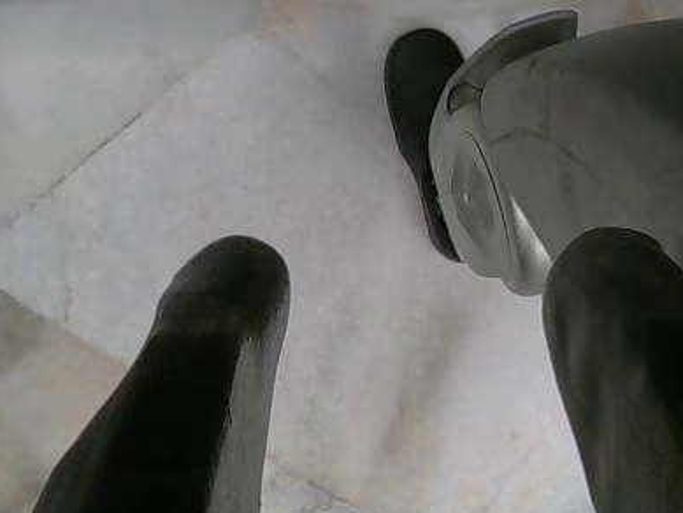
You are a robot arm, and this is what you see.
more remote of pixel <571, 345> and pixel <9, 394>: pixel <9, 394>
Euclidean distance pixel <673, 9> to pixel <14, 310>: 57.8cm
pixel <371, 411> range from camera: 62.1cm
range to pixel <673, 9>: 52.8cm
